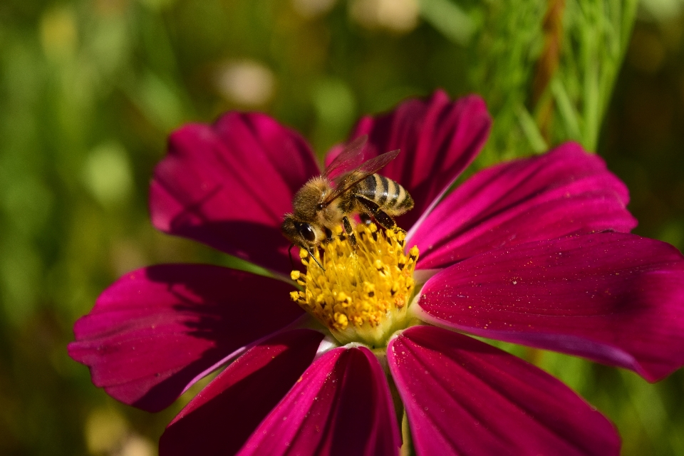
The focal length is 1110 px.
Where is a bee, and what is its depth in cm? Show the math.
Position in the image: (345, 199)
Opposite edges: (283, 233), (397, 153)
Apparent size = √((397 - 283)² + (233 - 153)²) = 139 px
True size ≈ 1.4 cm
Distance from the camera = focal length · true size / apparent size = 1110 · 1.4 / 139 = 11.2 cm
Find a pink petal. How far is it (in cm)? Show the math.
Position in the image: (175, 328)
Opposite edges: (77, 360), (291, 288)
Apparent size = √((291 - 77)² + (360 - 288)²) = 226 px
True size ≈ 2.2 cm
Distance from the camera = focal length · true size / apparent size = 1110 · 2.2 / 226 = 10.8 cm
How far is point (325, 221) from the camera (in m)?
0.110
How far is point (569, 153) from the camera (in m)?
0.109
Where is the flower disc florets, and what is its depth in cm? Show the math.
Position in the image: (359, 285)
Opposite edges: (313, 315), (415, 246)
Apparent size = √((415 - 313)² + (315 - 246)²) = 123 px
True size ≈ 1.2 cm
Distance from the camera = focal length · true size / apparent size = 1110 · 1.2 / 123 = 10.8 cm
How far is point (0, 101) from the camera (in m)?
0.166
